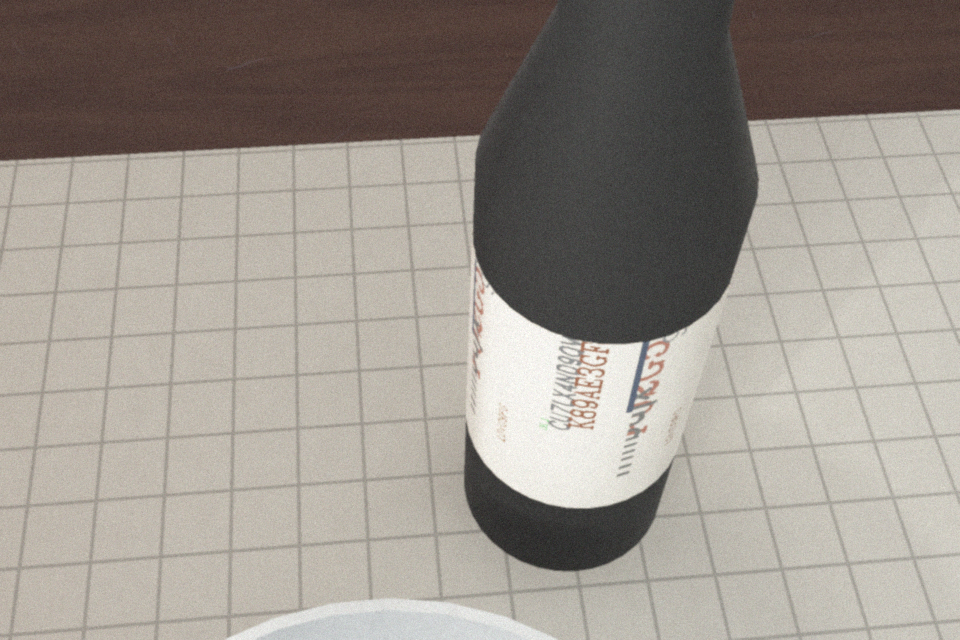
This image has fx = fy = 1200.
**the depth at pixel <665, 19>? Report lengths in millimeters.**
203 millimeters

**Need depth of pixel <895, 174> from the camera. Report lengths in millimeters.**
445 millimeters

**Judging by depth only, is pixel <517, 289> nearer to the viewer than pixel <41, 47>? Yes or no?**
yes

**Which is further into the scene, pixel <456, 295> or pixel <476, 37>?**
pixel <476, 37>

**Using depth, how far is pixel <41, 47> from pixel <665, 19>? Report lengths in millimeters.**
583 millimeters

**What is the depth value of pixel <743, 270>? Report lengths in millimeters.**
416 millimeters

